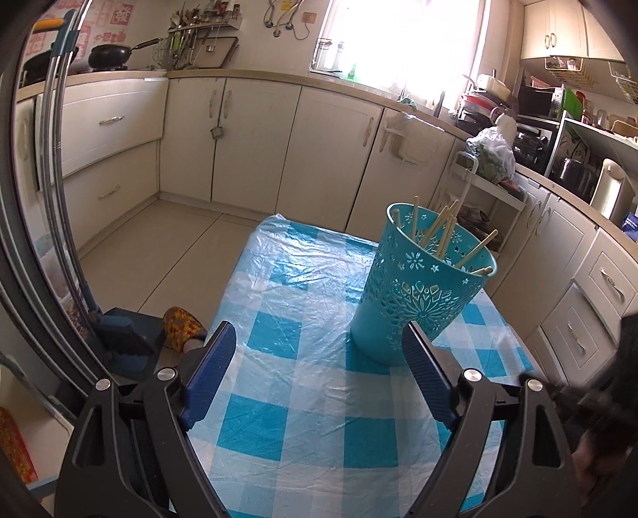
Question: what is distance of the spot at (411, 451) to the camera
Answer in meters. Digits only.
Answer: 0.176

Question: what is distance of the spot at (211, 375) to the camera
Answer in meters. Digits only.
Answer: 0.081

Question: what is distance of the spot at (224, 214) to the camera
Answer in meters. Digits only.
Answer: 1.267

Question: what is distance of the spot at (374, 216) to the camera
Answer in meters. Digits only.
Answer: 1.191

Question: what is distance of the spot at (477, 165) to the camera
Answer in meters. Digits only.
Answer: 0.759

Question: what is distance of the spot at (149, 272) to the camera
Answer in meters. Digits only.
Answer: 0.821

